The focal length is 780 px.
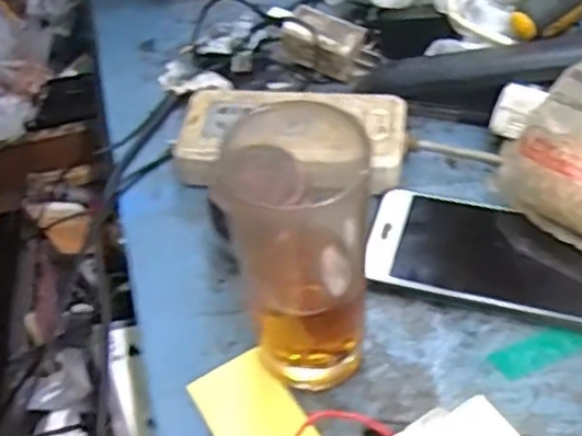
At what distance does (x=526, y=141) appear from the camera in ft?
1.48

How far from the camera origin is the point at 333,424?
1.308 feet

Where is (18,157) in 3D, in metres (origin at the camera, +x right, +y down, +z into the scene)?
(-0.266, -0.060, 0.753)

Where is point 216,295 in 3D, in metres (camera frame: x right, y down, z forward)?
(-0.045, 0.046, 0.467)

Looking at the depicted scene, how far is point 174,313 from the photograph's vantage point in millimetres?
460

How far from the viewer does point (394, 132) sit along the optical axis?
502 mm

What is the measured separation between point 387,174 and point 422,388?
5.47 inches

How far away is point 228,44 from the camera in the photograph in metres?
0.61

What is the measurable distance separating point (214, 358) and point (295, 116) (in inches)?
6.51

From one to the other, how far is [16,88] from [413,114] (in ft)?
1.59

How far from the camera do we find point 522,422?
0.40m

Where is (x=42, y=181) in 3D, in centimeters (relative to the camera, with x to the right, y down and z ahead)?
(-21.7, -3.3, 67.4)

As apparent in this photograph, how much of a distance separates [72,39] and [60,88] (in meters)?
0.14

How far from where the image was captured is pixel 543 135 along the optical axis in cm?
44.3

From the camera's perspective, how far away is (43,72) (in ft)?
2.90

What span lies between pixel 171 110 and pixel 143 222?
0.12m

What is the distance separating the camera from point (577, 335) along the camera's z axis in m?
0.43
